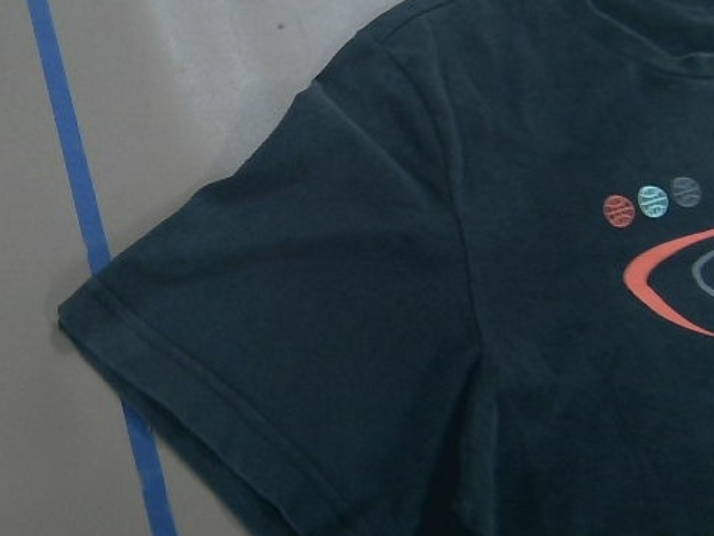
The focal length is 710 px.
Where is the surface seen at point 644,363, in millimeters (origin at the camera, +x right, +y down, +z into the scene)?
(145, 48, 367)

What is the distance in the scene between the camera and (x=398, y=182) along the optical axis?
35.6 centimetres

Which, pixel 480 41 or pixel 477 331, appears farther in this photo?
pixel 480 41

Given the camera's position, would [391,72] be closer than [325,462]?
No

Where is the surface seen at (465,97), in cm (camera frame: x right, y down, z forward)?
(5.9, -9.3, 38.5)

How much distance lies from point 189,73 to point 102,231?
0.095 m

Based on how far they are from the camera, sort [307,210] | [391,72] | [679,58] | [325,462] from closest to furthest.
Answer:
[325,462], [307,210], [391,72], [679,58]

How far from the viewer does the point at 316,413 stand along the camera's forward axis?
324 mm

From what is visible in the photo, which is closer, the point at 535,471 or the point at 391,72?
the point at 535,471

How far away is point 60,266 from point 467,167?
208 mm

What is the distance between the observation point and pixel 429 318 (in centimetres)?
34.5

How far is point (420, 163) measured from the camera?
0.363 m

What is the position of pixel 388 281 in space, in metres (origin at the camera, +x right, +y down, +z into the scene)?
(0.015, 0.007, 0.347)

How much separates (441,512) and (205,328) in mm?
135

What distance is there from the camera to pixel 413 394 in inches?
13.19

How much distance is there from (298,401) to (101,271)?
107 millimetres

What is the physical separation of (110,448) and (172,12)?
0.731 feet

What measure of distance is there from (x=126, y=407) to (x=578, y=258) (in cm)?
23.4

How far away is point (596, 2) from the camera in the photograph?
0.424 metres

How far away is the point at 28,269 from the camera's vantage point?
1.036 ft

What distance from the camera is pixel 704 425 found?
36.5 centimetres

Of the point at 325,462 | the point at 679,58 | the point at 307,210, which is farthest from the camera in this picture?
the point at 679,58

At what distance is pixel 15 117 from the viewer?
33.3 cm
